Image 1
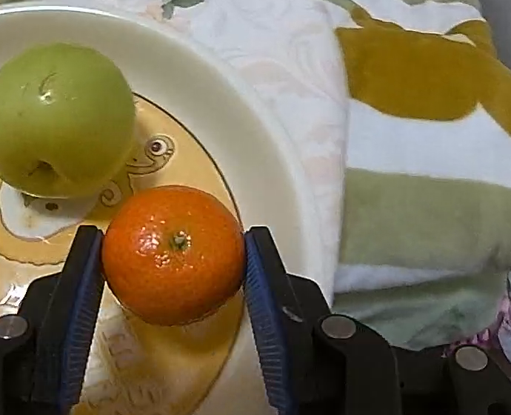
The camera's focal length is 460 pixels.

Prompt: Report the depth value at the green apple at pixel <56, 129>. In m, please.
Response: 0.120

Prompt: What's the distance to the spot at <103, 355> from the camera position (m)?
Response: 0.141

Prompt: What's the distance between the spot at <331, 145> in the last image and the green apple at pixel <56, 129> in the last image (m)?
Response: 0.110

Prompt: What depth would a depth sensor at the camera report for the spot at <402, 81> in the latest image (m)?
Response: 0.363

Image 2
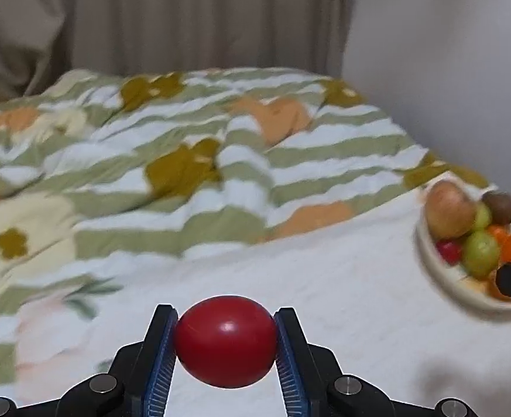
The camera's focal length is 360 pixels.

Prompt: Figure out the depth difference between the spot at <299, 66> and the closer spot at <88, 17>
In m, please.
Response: 0.513

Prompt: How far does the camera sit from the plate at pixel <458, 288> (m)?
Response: 0.350

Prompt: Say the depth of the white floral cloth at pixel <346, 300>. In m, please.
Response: 0.359

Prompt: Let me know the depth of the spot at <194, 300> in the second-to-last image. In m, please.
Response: 0.107

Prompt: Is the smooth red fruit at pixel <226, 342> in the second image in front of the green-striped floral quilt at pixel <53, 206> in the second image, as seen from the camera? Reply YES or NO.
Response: YES.

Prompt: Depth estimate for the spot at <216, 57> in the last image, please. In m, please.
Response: 1.372

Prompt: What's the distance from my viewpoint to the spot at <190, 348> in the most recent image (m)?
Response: 0.102

